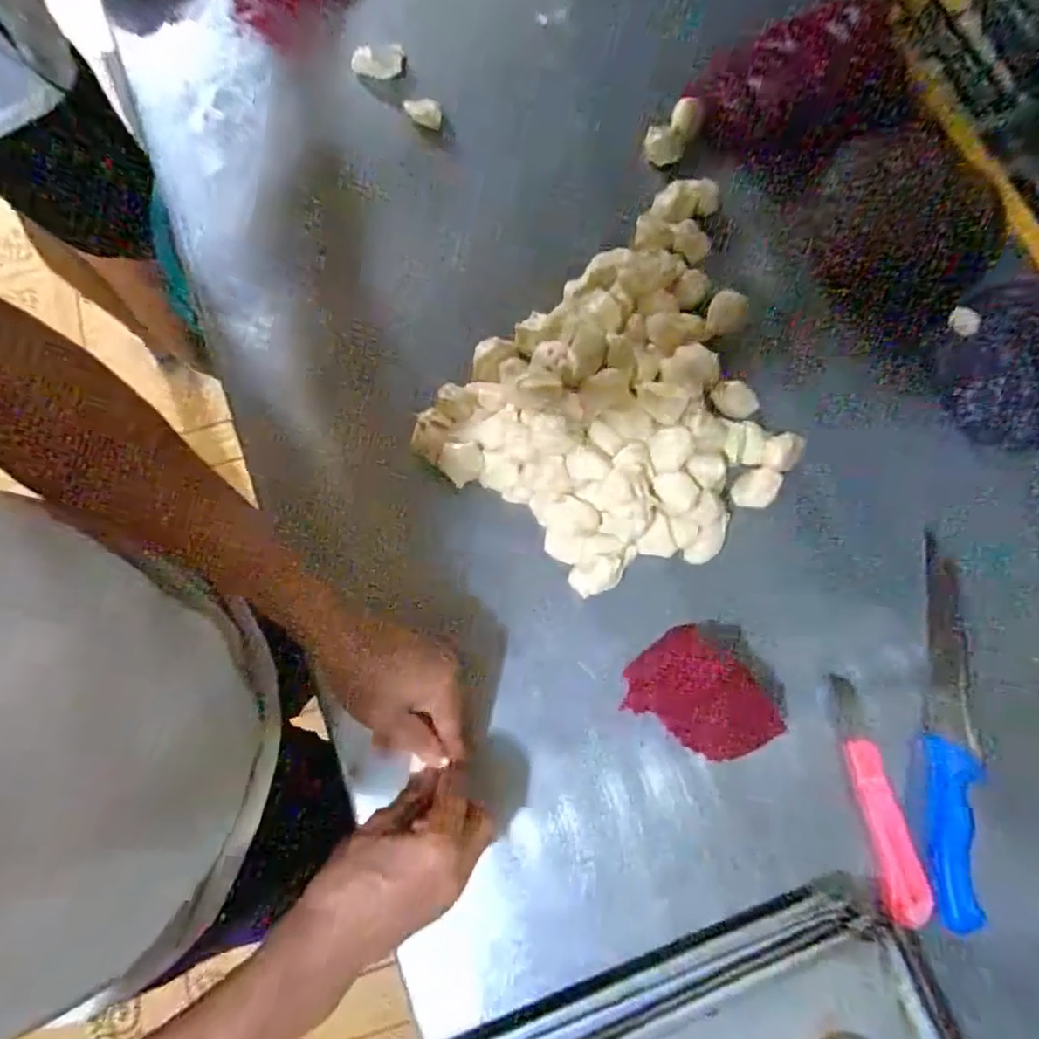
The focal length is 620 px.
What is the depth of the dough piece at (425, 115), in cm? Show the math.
Opposite edges: (402, 103), (443, 119)
Physical size across the line of sight ≈ 5.1 cm
Size in pixels = √((443 - 402)² + (119 - 103)²) = 44 px
Distance = focal length · physical size / size in pixels = 620 · 5.1 / 44 = 71.9 cm
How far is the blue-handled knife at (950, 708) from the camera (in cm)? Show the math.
Opposite edges: (947, 557), (955, 933)
Physical size across the line of sight ≈ 32.0 cm
Size in pixels = √((955 - 947)² + (933 - 557)²) = 376 px
Distance = focal length · physical size / size in pixels = 620 · 32.0 / 376 = 52.8 cm
